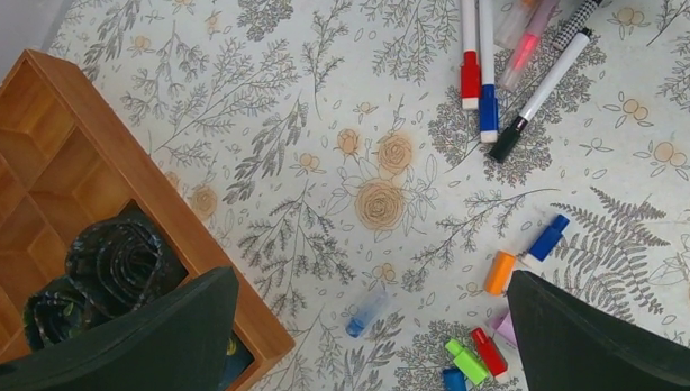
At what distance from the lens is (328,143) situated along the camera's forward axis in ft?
1.27

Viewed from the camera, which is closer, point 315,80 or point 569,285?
point 569,285

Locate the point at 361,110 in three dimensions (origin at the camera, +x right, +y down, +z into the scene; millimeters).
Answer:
(13, -66, 379)

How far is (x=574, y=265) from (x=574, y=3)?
179 millimetres

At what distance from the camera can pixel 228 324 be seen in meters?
0.14

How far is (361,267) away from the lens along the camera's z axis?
14.80 inches

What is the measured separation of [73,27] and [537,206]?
0.46 meters

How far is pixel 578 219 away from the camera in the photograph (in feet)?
1.04

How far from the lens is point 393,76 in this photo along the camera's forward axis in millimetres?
370

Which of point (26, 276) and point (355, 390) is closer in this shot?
point (355, 390)

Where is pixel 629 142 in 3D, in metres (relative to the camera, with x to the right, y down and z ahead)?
(0.189, -0.036, 0.308)

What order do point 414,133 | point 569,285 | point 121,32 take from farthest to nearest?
point 121,32 → point 414,133 → point 569,285

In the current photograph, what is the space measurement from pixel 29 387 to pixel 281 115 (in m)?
0.35

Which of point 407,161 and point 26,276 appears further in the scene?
point 26,276

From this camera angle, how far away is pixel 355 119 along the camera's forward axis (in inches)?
14.97

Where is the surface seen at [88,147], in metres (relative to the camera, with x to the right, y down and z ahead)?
(-0.228, -0.042, 0.448)

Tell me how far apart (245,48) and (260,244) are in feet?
0.54

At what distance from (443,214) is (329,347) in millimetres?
141

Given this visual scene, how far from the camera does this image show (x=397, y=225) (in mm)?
366

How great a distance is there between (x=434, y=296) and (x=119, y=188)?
30.4 cm

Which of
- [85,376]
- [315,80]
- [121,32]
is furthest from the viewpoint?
[121,32]

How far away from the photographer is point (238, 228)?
16.44 inches

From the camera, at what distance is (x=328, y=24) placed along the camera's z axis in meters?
0.39
